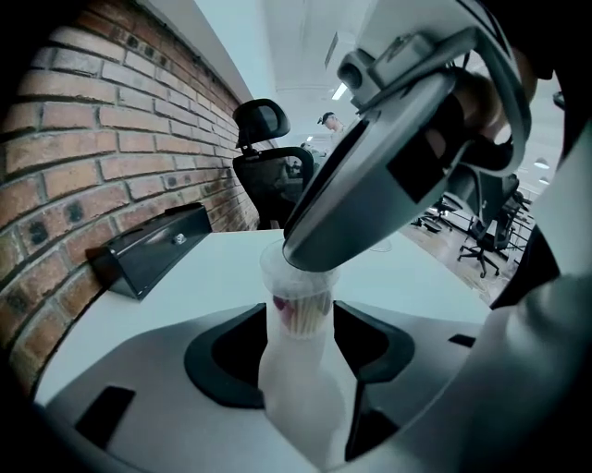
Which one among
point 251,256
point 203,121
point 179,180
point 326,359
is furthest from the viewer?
point 203,121

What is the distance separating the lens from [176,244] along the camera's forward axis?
0.21 meters

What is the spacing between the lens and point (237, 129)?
815mm

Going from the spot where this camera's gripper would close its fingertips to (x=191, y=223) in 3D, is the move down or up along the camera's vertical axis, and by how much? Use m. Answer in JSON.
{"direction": "up", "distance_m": 0.079}

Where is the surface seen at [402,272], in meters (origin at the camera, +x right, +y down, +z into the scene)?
(0.161, 0.057, 0.183)

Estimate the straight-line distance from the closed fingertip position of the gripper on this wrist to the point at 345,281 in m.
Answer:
0.09

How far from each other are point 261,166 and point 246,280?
0.59 m

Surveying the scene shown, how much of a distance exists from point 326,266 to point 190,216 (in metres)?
0.30

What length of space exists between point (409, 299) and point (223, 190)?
812mm

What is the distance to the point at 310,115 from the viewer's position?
3462mm

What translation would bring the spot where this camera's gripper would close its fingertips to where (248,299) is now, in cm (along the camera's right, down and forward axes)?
(-6.7, 2.4, 4.2)

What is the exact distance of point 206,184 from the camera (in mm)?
514

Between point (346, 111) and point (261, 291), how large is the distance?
15.784 ft

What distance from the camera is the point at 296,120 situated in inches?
143.77

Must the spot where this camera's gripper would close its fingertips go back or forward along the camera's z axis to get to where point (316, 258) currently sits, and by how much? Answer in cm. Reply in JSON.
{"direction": "back", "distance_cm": 3.8}

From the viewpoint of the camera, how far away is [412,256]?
0.702ft

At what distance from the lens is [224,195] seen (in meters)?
0.67

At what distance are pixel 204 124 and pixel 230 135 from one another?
30.7 centimetres

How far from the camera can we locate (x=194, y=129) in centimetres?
39.1

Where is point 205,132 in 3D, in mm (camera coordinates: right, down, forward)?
(-407, -454, 467)

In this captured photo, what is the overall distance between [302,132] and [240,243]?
4.92 metres

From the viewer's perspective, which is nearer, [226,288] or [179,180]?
[226,288]

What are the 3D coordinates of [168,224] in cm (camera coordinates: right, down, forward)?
(-22.6, -1.8, 19.2)

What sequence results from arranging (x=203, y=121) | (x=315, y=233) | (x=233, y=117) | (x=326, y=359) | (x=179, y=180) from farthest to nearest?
(x=233, y=117) > (x=203, y=121) > (x=179, y=180) > (x=326, y=359) > (x=315, y=233)

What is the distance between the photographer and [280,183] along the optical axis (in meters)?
0.65

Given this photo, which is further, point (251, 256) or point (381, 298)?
point (251, 256)

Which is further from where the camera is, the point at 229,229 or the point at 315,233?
the point at 229,229
